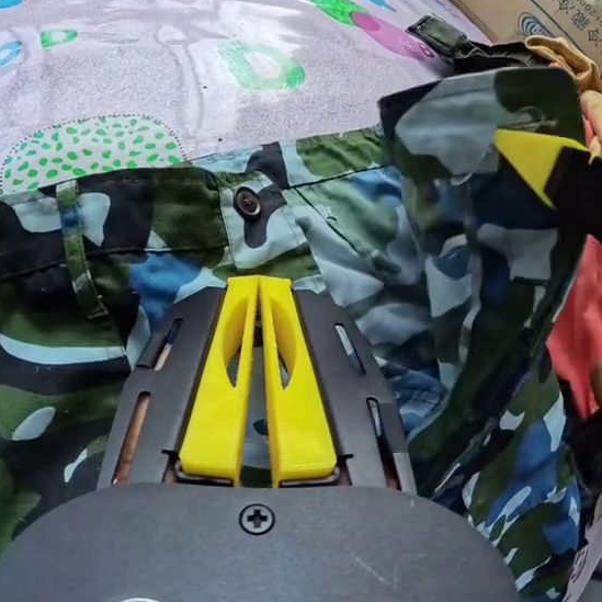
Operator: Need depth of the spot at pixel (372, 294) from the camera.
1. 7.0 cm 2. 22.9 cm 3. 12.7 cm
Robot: 2
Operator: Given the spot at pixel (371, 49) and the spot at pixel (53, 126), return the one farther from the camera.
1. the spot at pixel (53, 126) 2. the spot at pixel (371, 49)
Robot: 2
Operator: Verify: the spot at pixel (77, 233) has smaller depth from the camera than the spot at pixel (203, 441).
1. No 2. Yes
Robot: 1
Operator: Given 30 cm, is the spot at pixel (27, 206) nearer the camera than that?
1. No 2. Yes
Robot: 2
